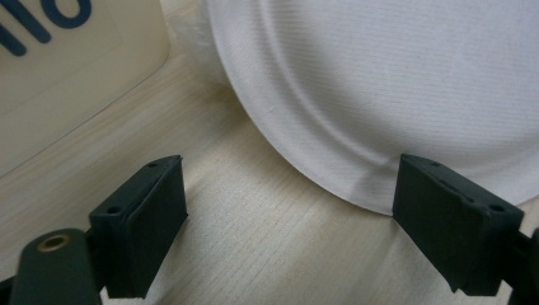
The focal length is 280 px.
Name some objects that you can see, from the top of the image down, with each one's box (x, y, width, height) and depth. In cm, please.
- white plastic container: [0, 0, 169, 175]; 9.4 cm
- white paper plate: [207, 0, 332, 215]; 9.6 cm
- clear plastic bag: [170, 0, 60, 86]; 14.8 cm

